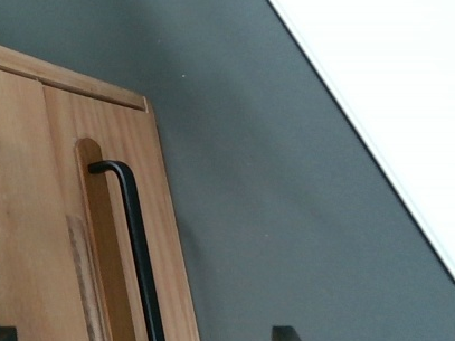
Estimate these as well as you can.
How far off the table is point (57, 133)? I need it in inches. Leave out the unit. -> 6.6
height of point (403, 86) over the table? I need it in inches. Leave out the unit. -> 0.0
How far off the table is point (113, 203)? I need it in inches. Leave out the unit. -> 4.7
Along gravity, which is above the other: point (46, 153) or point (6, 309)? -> point (6, 309)
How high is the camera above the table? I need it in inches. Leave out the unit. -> 15.9
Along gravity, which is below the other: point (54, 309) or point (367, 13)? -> point (367, 13)
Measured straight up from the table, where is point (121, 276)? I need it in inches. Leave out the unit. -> 5.0
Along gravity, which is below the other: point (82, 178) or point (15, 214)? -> point (82, 178)
